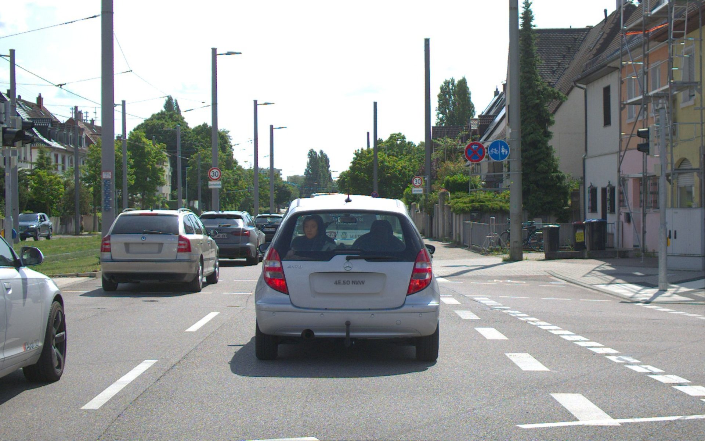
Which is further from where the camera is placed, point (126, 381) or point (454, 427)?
point (126, 381)

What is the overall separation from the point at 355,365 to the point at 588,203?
1595 inches

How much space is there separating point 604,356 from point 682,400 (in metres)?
3.00

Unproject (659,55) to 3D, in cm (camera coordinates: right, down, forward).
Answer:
(783, -402, 3183)

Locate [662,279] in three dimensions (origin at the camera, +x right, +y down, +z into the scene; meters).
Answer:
(6.61, 1.33, 26.62)

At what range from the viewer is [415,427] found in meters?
8.17

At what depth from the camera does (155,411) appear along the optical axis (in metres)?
8.73

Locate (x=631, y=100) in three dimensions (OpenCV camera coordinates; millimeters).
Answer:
(9212, -3758, 41235)

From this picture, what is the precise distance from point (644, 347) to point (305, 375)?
442 centimetres

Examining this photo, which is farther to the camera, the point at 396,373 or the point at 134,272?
the point at 134,272

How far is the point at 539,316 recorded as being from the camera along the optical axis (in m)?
17.4

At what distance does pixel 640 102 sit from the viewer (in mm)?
34468

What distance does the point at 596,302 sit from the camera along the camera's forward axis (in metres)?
21.0

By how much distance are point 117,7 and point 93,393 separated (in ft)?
76.6

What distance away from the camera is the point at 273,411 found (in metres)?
8.77

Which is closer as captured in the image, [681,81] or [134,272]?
[134,272]

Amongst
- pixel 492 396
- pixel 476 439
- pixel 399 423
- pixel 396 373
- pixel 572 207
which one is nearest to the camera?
pixel 476 439

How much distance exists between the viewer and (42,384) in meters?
9.68

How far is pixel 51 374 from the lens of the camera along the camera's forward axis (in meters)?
9.78

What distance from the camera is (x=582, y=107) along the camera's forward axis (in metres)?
58.0

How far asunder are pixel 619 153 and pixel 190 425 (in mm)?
36381

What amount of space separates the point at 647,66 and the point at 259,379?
3065 cm

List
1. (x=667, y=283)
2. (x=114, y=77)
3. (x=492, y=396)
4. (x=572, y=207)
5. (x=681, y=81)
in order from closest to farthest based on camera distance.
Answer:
(x=492, y=396), (x=667, y=283), (x=114, y=77), (x=681, y=81), (x=572, y=207)
